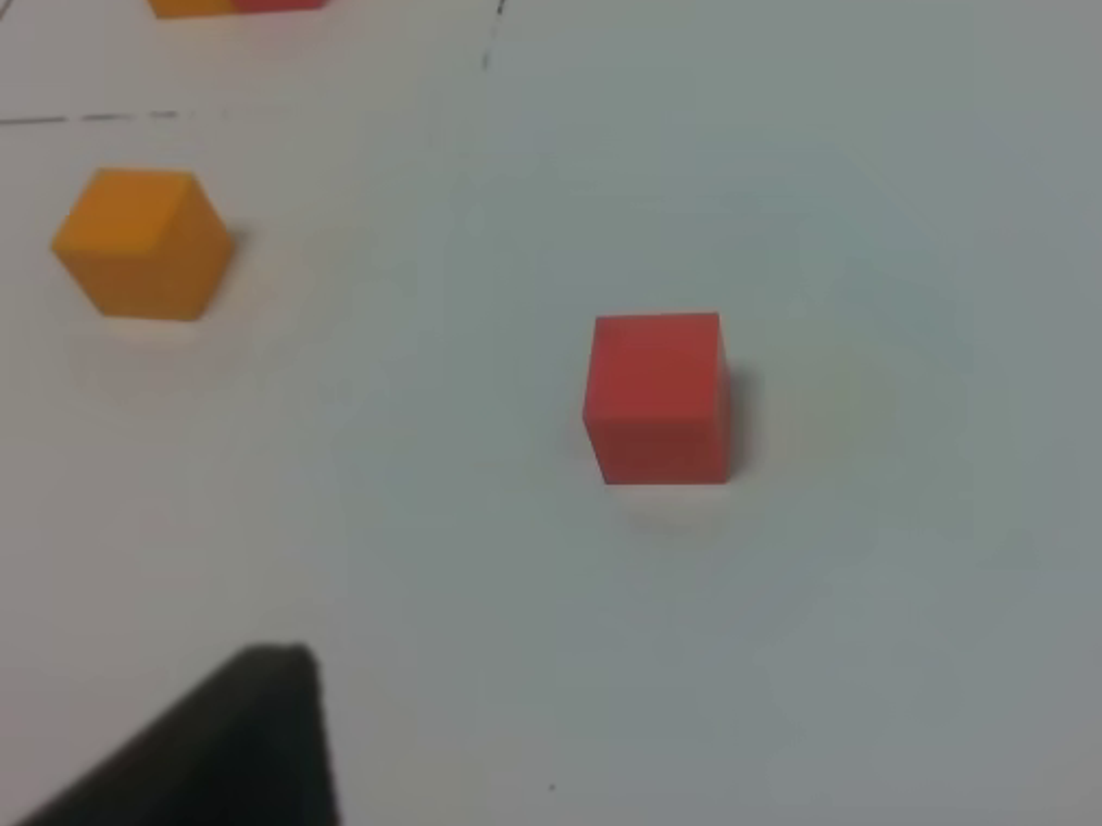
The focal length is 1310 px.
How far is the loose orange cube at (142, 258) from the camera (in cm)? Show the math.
True size ≈ 5.5 cm
Edges: (138, 318), (148, 171)
Apparent size = sqrt((148 - 138)^2 + (318 - 171)^2) = 147 px
Depth = focal length * true size / apparent size = 1310 * 5.5 / 147 = 49.0 cm
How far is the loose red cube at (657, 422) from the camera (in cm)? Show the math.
True size ≈ 5.4 cm
Edges: (657, 316), (657, 483)
Apparent size = 483 - 316 = 167 px
Depth = focal length * true size / apparent size = 1310 * 5.4 / 167 = 42.4 cm
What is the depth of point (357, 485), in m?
0.436
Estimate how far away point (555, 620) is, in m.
0.396
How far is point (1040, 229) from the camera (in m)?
0.472
